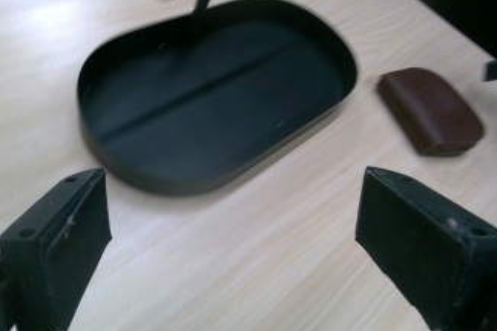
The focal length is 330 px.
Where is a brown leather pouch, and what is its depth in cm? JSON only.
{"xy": [439, 121], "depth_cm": 33.5}
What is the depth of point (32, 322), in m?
0.067
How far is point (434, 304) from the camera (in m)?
0.068
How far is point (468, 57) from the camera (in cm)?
47.7
